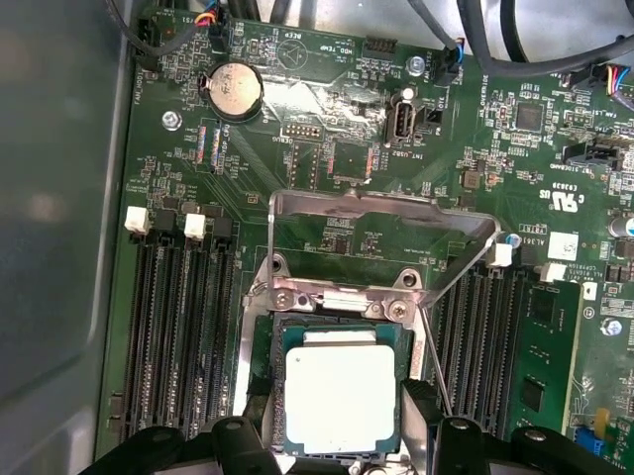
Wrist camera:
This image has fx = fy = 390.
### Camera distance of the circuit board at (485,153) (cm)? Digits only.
17

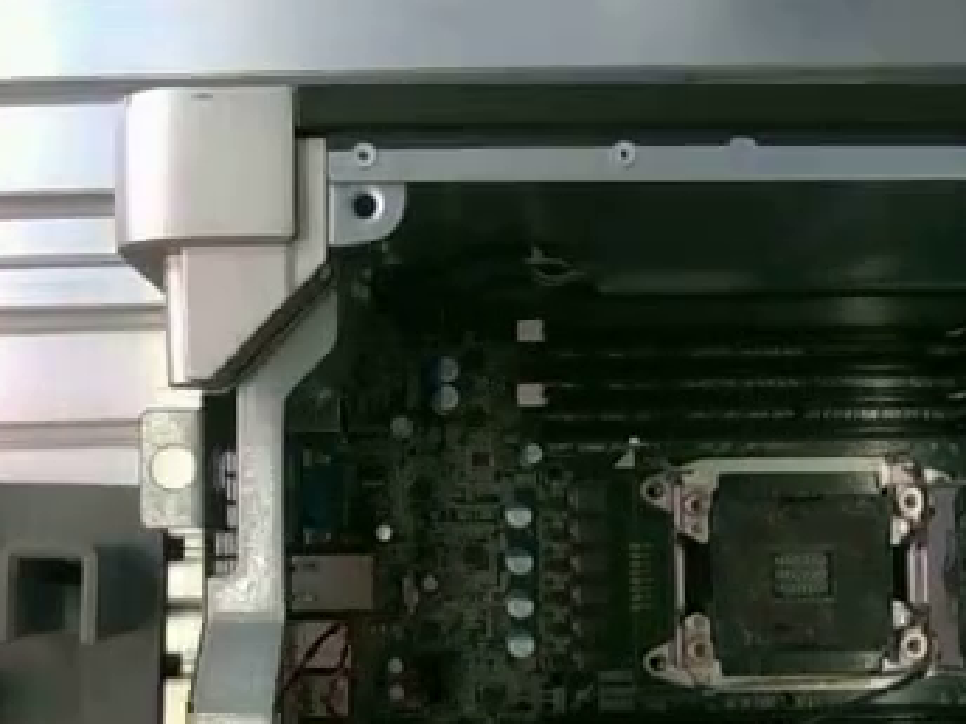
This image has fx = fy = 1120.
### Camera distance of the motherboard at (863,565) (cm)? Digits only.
36

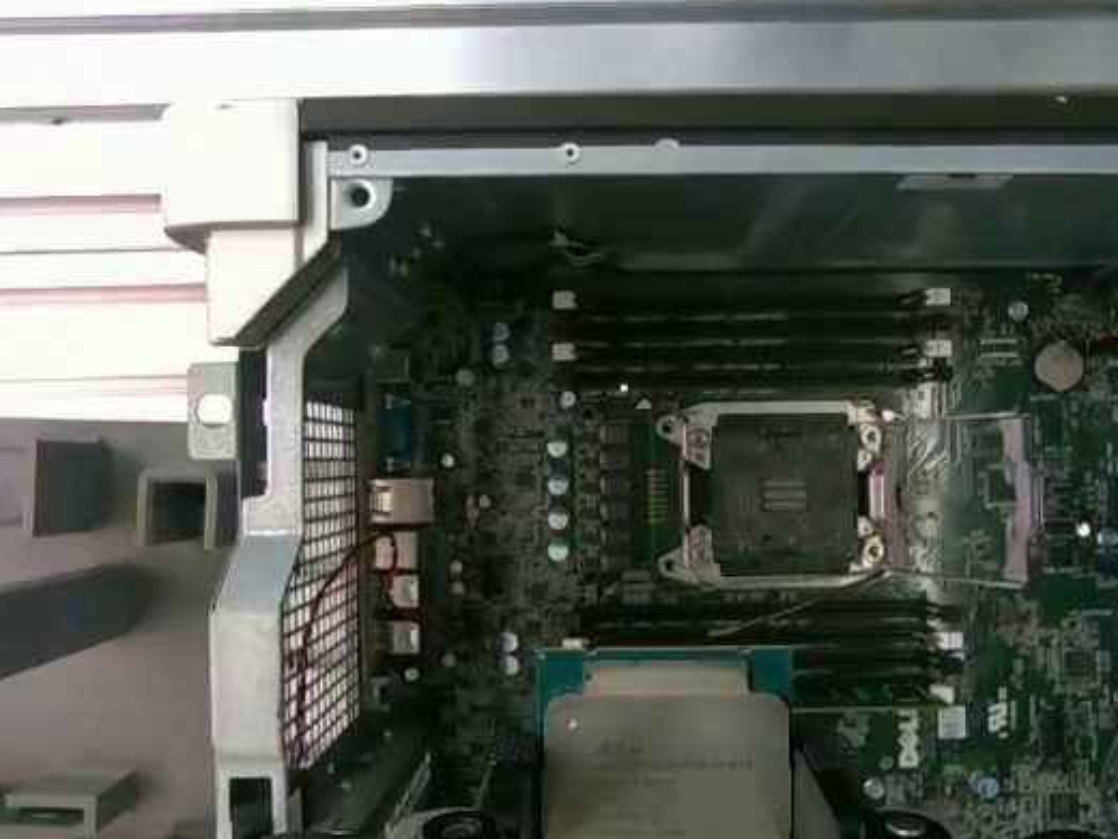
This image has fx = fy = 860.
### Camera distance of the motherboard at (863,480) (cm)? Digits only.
35

